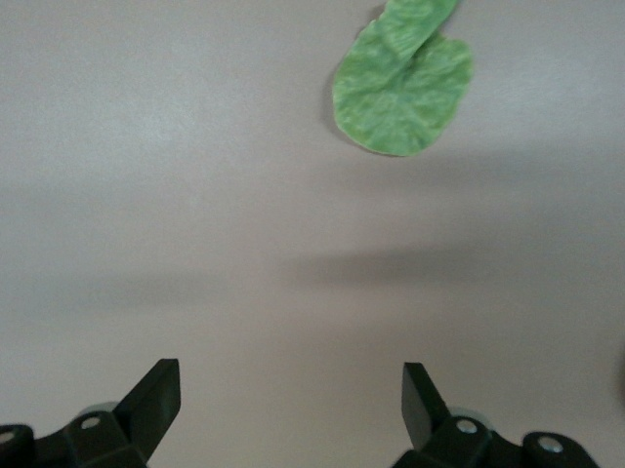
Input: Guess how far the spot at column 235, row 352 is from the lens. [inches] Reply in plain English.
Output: The camera sees the spot at column 235, row 352 at a depth of 14.7 in.
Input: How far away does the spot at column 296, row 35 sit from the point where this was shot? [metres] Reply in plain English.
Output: The camera sees the spot at column 296, row 35 at a depth of 0.304 m.
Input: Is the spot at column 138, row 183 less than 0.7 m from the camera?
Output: Yes.
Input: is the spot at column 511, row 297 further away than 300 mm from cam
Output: Yes.
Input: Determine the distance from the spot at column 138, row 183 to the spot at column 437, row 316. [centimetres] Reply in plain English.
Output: The Euclidean distance from the spot at column 138, row 183 to the spot at column 437, row 316 measures 30.4 cm.
